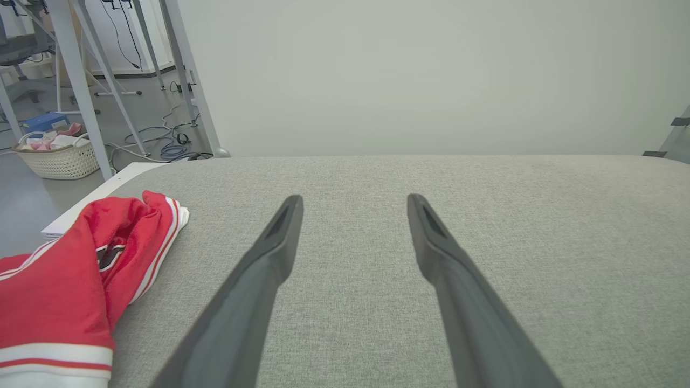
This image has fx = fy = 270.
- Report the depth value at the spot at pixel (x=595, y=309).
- 219 millimeters
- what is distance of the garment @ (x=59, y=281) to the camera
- 179 millimeters
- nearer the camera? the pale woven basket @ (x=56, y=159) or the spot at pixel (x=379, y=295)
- the spot at pixel (x=379, y=295)
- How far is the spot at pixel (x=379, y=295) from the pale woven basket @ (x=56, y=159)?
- 1410 millimeters
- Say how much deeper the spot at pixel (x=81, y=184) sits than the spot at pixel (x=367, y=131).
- 362 millimeters
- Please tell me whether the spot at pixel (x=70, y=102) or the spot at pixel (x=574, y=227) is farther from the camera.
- the spot at pixel (x=70, y=102)
